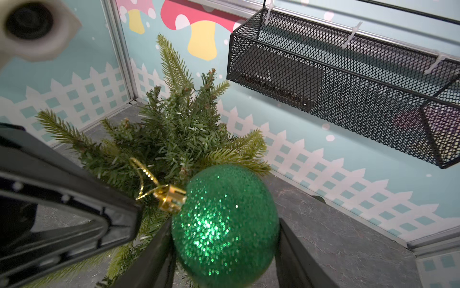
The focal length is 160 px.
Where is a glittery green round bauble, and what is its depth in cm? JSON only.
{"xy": [226, 223], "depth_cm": 7.1}
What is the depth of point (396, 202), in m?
0.48
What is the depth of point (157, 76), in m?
0.65
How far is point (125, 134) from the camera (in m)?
0.14
